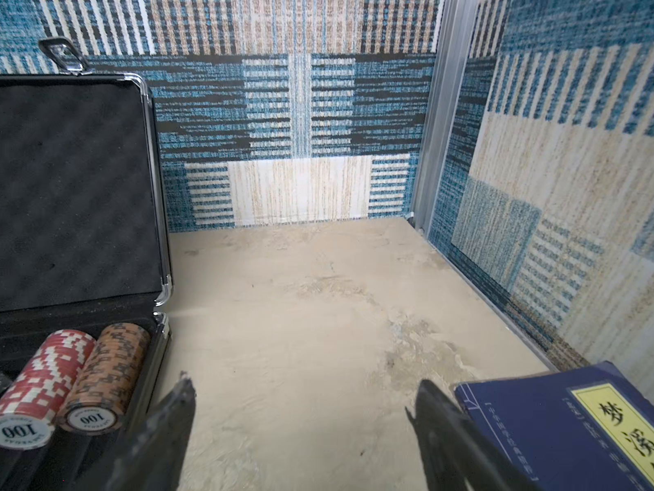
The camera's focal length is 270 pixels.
How far back from the lens is the spot at column 538, row 209? Answer in a sentence. Answer: The spot at column 538, row 209 is at a depth of 31.6cm.
Looking at this photo, what's the depth of the spot at column 338, row 333? Answer in a sentence. Answer: The spot at column 338, row 333 lies at roughly 29.4cm from the camera.
the depth at the spot at column 574, row 212? Answer in a sentence. Answer: Measured from the camera, the spot at column 574, row 212 is 28.2cm away.
Please determine how far apart the spot at column 338, row 333 and the spot at column 574, row 212 are. Answer in a sentence. Answer: The spot at column 338, row 333 and the spot at column 574, row 212 are 25.3cm apart.
